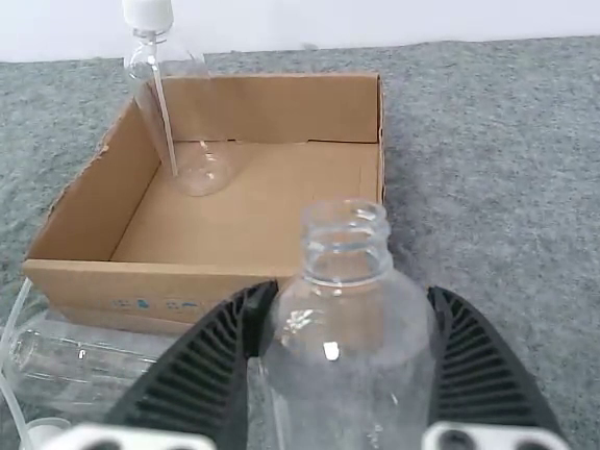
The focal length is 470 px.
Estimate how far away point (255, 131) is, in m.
0.332
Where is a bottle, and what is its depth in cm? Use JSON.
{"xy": [348, 355], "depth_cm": 10.8}
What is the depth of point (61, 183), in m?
0.321
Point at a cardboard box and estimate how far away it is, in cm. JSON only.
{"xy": [132, 254], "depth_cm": 27.5}
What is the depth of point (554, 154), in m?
0.330
